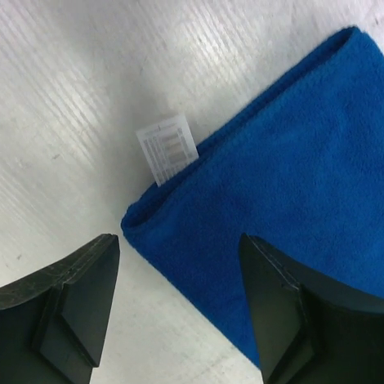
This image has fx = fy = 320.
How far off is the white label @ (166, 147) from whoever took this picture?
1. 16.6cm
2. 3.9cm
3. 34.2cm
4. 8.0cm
1. 16.6cm

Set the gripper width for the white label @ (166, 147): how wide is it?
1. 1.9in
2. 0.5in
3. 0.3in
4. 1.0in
4. 1.0in

